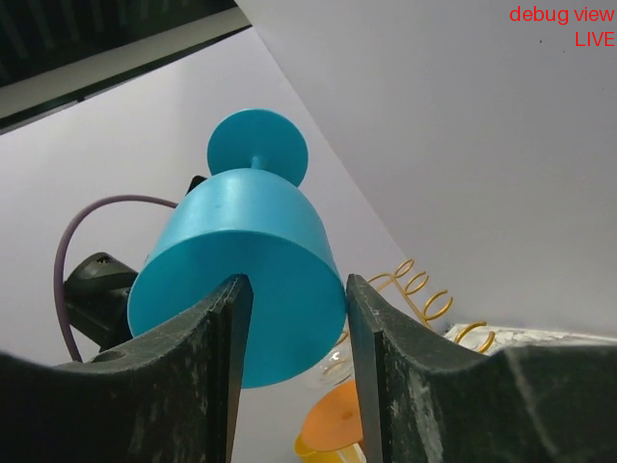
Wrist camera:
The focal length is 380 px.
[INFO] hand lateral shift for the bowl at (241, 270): left 1.9 cm
